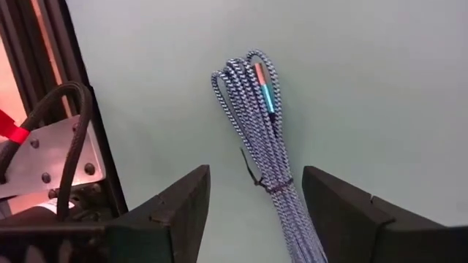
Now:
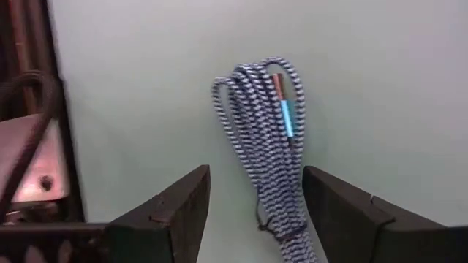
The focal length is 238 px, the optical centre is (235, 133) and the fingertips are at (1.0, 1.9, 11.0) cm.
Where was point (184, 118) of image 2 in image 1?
[192, 108]
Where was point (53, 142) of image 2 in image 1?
[91, 137]
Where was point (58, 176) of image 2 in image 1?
[97, 163]
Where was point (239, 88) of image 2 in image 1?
[229, 79]
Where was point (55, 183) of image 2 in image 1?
[96, 168]
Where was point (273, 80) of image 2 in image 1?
[255, 69]
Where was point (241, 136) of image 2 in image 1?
[237, 117]
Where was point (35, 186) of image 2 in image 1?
[81, 173]
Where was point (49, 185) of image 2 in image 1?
[91, 171]
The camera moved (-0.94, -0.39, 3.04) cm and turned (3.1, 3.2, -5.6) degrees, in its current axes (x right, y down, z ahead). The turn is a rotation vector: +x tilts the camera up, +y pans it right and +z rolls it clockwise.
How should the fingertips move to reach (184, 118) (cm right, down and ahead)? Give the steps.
In image 1: (192, 108)
Lens distortion: small
Corrected for the turn = (192, 108) rotated by (-3.1, -3.2, 5.6) degrees = (180, 116)
Disparity in x = 180 - 184 = -4 px, too small to triangulate
Depth by eye: about 13.5 cm
Right of the camera = (x - centre x) * depth / focal length = (184 - 235) * 13.5 / 238 = -2.9 cm
Down from the camera = (y - centre y) * depth / focal length = (118 - 133) * 13.5 / 238 = -0.9 cm
From the fingertips = (right, down, depth) - fingertips = (-2.9, -0.9, 13.5) - (1.0, 1.9, 11.0) = (-3.9, -2.8, 2.5) cm
Between the fingers? no
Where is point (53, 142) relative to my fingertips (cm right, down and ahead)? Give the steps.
In image 1: (91, 137)
Lens distortion: small
Corrected for the turn = (91, 137) rotated by (-3.1, -3.2, 5.6) degrees = (72, 135)
Disparity in x = 72 - 53 = 19 px
Pixels from centre = 72 - 235 = -163 px
Depth = (focal length * move right - pixels from centre * move ahead) / disparity = (238 * (-0.94) - (-163) * 3.04) / 19 = (-223.72 - (-495.52)) / 19 = 271.8 / 19 = 14.3 cm
Right of the camera: about -11.1 cm
Down from the camera: about 0.5 cm
From the fingertips = (right, down, depth) - fingertips = (-11.1, 0.5, 14.3) - (1.0, 1.9, 11.0) = (-12.1, -1.4, 3.3) cm
Between the fingers? no
